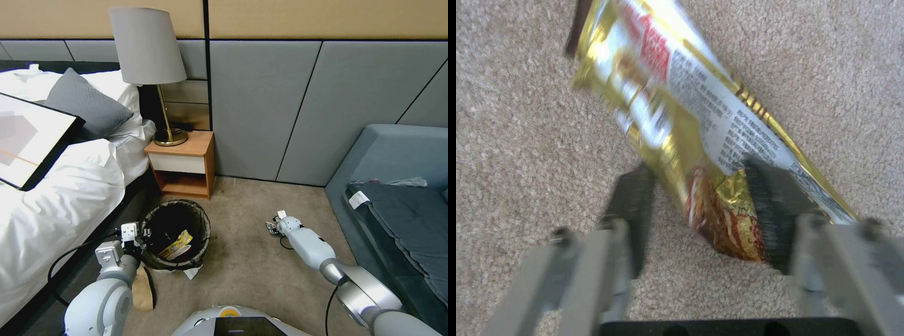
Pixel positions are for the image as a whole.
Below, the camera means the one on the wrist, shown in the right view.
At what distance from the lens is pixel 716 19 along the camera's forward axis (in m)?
0.15

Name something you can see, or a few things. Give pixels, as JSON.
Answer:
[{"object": "gold wrapper", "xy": [690, 126]}]
